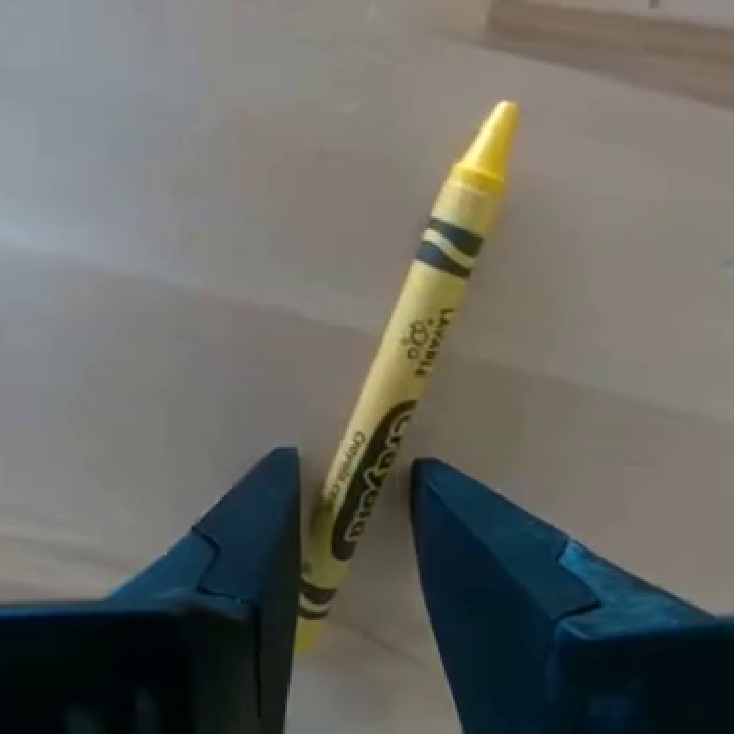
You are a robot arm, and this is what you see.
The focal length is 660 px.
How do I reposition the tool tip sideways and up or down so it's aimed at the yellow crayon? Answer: 4 millimetres right / 20 millimetres up.
